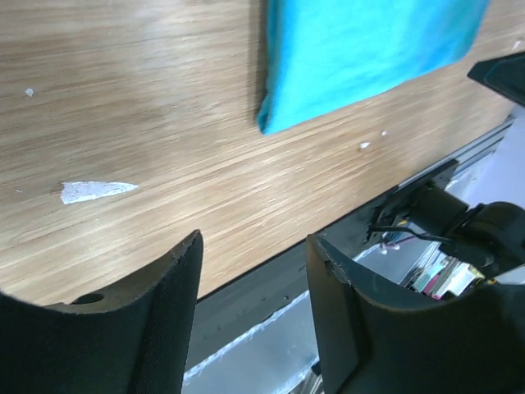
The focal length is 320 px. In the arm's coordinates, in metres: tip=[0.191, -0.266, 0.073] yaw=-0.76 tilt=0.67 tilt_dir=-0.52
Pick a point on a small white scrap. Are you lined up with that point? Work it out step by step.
Small white scrap: at (75, 192)
Where the gripper would land if lowered straight down: (189, 172)
Error right in the image ≈ -0.058 m
Error up in the image ≈ 0.014 m (measured in the arm's xy plane; from this camera angle, the point appears below the landing spot)
Image right, in the arm's axes = (cos(yaw), sin(yaw)) = (cos(-0.76), sin(-0.76)) = (0.725, -0.689)
Image up, in the arm's axes = (-sin(yaw), cos(yaw)) = (0.689, 0.725)
Move = error right * image right + error up * image up = -0.058 * (0.725, -0.689) + 0.014 * (0.689, 0.725) = (-0.032, 0.050) m
Target = tip + move = (0.191, -0.266) + (-0.032, 0.050) = (0.159, -0.216) m
Distance to move = sqrt((-0.032)^2 + 0.050^2) = 0.059 m
Lined up (within 0.02 m)? 0.059 >= 0.02, so no
